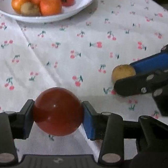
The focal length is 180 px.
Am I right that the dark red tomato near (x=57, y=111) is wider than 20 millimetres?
yes
